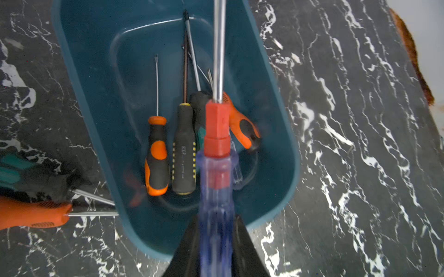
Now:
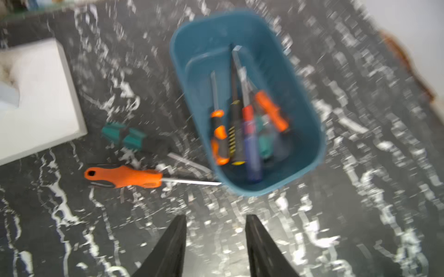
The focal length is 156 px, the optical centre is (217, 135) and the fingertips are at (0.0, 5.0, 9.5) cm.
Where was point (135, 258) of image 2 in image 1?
out of view
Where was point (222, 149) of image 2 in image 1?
[157, 175]
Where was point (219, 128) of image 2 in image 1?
[156, 143]
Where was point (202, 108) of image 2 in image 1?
[140, 109]
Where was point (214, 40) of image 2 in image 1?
[157, 3]
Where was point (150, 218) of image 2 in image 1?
[54, 267]
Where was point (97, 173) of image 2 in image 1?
out of view
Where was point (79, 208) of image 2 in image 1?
out of view
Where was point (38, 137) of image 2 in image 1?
out of view
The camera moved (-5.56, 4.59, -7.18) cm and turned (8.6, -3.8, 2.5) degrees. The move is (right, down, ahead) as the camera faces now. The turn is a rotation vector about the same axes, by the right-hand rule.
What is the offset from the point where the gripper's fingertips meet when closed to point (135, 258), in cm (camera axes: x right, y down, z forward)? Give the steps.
In image 1: out of view, so can't triangulate
Depth by eye ≈ 20.7 cm
Right of the camera ≈ -10.9 cm
Down from the camera ≈ 15.4 cm
From the fingertips = (right, down, depth) − fingertips = (-10.9, 15.4, 20.7) − (0.0, 5.0, 9.5) = (-10.9, 10.4, 11.2) cm
Would the fingertips close on that exact spot? no
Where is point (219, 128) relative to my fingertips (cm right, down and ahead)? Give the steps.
In image 1: (156, 143)
Lens distortion: small
Corrected for the turn = (156, 143) rotated by (-8.6, 3.8, -2.5) degrees = (167, 169)
Disparity in x = 167 − 219 = -52 px
Pixels from centre = 167 − 217 = -50 px
Depth = (focal length × move right − pixels from centre × move ahead) ÷ disparity = (156 × (-5.56) − (-50) × (-7.18)) ÷ (-52) = (-867.36 − 359) ÷ (-52) = -1226.36 ÷ (-52) = 23.6 cm
Right of the camera = (x − centre x) × depth ÷ focal length = (219 − 217) × 23.6 ÷ 156 = 0.3 cm
Down from the camera = (y − centre y) × depth ÷ focal length = (128 − 135) × 23.6 ÷ 156 = -1.1 cm
From the fingertips = (right, down, depth) − fingertips = (0.3, -1.1, 23.6) − (0.0, 5.0, 9.5) = (0.3, -6.1, 14.1) cm
Would the fingertips close on that exact spot? no
